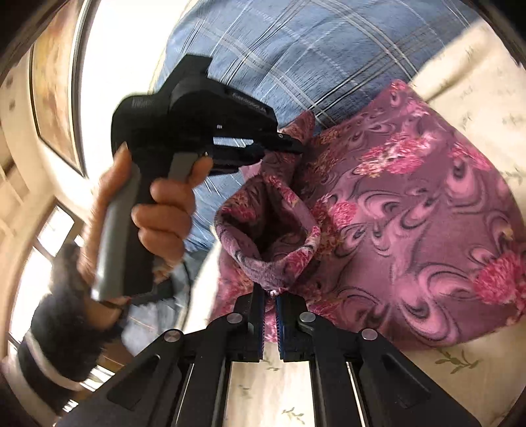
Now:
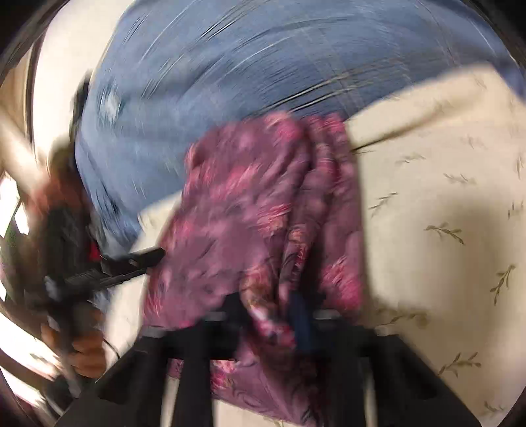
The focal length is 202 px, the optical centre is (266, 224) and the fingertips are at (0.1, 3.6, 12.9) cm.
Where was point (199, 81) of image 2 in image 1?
[270, 72]
